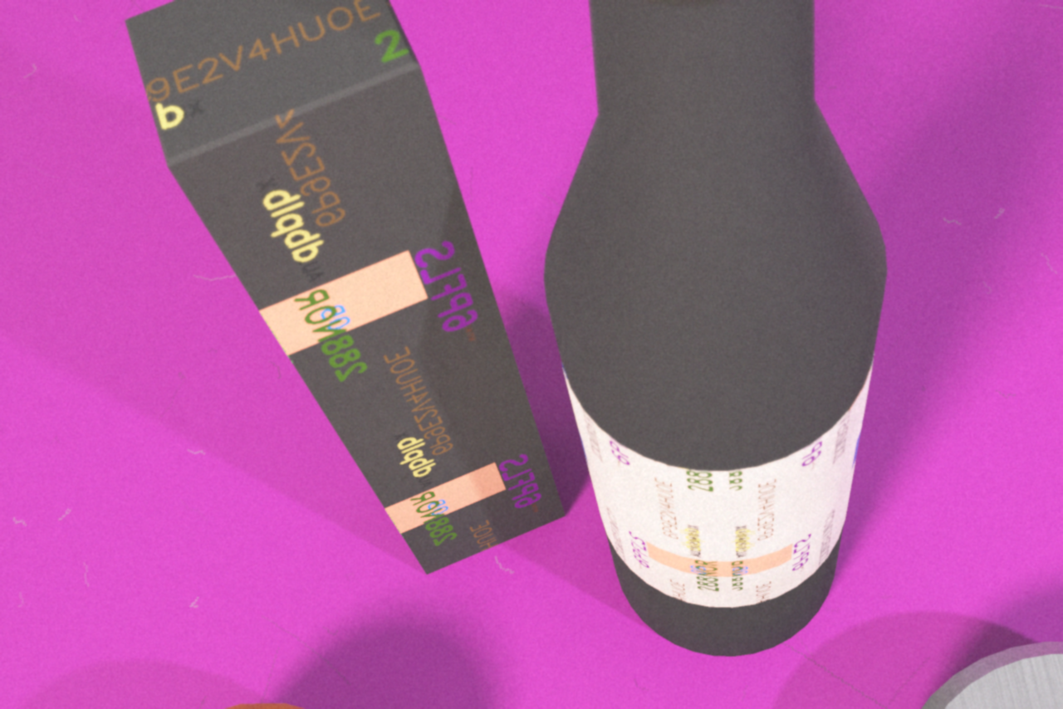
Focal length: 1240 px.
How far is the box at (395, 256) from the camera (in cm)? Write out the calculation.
Physical size ≈ 4.2 cm
Edges: (253, 302), (473, 232)
Size in pixels = √((473 - 253)² + (302 - 232)²) = 231 px
Depth = focal length · physical size / size in pixels = 1240 · 4.2 / 231 = 22.5 cm
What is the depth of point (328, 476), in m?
0.365
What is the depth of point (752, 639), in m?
0.310
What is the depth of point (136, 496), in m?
0.372
